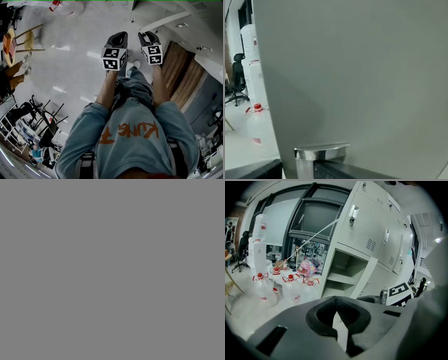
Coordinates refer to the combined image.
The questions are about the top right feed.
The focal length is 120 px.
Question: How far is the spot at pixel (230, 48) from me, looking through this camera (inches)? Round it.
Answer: Estimated at 105 inches.

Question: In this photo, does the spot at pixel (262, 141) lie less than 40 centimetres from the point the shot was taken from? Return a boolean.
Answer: false

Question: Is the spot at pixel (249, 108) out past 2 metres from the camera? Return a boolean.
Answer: false

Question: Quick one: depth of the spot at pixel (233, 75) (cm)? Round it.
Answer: Its depth is about 183 centimetres.

